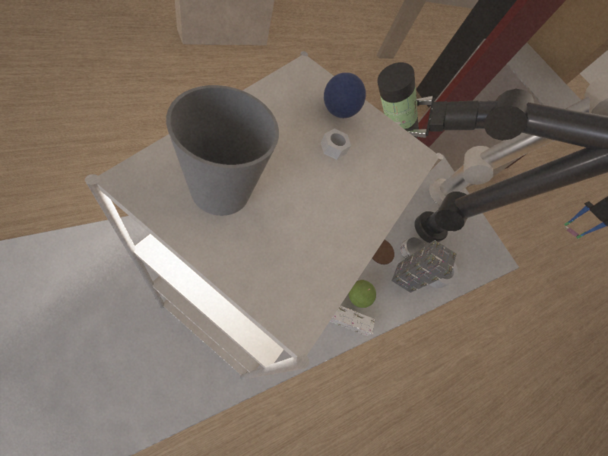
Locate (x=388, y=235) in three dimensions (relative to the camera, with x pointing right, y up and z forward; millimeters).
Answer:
(291, -27, 1041)

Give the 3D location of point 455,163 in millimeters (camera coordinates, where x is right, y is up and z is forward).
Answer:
(1034, 443, 2065)

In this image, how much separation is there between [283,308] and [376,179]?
21.0 centimetres

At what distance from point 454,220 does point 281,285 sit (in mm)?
828

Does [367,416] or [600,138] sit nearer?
[600,138]

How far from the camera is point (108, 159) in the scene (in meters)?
1.535

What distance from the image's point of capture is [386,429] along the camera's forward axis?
1.327m

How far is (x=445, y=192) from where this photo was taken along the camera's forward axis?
114.8cm

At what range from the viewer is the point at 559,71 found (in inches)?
70.29

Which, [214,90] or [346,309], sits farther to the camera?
[346,309]

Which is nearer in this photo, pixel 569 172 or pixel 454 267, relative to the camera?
pixel 569 172

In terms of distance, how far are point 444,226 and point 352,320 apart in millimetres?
448

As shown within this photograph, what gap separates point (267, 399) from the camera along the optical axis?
125.4 centimetres

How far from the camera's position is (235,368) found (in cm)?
71.8

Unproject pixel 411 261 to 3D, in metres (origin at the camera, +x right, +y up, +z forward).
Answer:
(0.320, -0.101, 0.900)

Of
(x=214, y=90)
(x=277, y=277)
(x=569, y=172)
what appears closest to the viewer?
(x=214, y=90)

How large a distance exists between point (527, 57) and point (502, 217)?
101.3cm

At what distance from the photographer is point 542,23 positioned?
139.4 cm

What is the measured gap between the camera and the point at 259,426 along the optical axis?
1.204m

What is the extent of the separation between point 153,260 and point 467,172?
3.263ft

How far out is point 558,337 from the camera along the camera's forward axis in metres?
1.820

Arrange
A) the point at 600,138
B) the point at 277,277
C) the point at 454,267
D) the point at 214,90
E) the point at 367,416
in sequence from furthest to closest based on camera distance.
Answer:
the point at 367,416 → the point at 454,267 → the point at 600,138 → the point at 277,277 → the point at 214,90

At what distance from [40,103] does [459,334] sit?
2.526m
